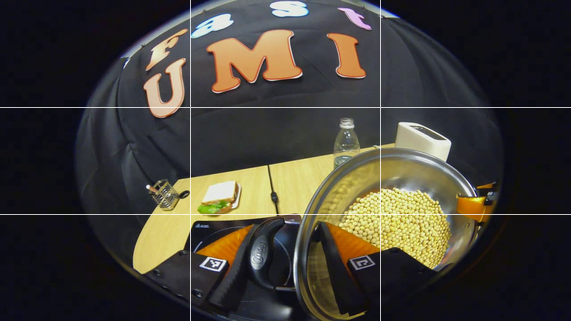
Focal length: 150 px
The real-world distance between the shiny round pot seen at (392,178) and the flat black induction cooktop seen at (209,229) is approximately 38.9cm.
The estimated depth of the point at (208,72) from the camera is 40.8cm.
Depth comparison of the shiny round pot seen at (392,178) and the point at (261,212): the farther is the point at (261,212).
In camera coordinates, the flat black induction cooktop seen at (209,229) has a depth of 26.0cm.
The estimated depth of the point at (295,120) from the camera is 55.3cm.
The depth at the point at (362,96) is 49.5cm.
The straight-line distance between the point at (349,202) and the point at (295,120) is 45.1cm.
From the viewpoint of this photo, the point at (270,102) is 51.2cm away.
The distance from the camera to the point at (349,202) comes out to 18.6cm.
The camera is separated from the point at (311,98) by 50.2cm.
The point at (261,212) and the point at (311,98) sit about 49.2cm from each other.
